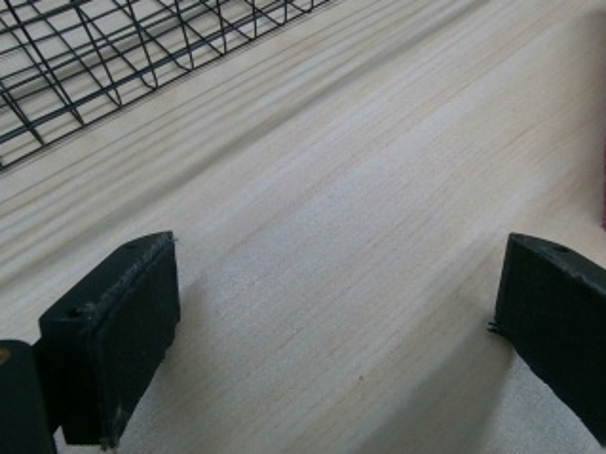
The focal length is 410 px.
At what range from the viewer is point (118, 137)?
13.2 cm

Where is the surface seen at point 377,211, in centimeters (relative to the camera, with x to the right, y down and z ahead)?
(2.2, -0.4, 12.0)

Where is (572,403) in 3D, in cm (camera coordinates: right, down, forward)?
(4.8, 3.1, 7.2)

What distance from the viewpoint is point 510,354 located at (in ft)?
0.33

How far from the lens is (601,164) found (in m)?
0.13

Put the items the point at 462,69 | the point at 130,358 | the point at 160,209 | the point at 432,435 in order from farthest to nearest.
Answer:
the point at 462,69 → the point at 160,209 → the point at 432,435 → the point at 130,358

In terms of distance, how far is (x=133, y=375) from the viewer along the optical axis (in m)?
0.07

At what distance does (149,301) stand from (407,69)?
12.0cm

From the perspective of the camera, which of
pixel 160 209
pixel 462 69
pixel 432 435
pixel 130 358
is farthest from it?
pixel 462 69

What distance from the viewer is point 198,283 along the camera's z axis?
110 mm

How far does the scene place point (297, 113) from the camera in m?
0.14

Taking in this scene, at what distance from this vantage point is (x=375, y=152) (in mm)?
130

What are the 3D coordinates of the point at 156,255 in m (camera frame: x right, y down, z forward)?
(-0.029, 0.006, 0.081)

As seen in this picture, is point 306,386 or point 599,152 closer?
point 306,386

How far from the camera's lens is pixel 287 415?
0.312 feet

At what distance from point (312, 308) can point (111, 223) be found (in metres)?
0.06

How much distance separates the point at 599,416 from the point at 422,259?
2.13 inches

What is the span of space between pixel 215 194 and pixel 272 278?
32mm

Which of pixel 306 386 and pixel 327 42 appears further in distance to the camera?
pixel 327 42

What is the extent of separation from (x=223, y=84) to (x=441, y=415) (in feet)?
0.40

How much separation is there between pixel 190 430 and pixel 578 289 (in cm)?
8.4

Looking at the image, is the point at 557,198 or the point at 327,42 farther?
the point at 327,42

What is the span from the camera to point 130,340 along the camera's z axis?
68mm
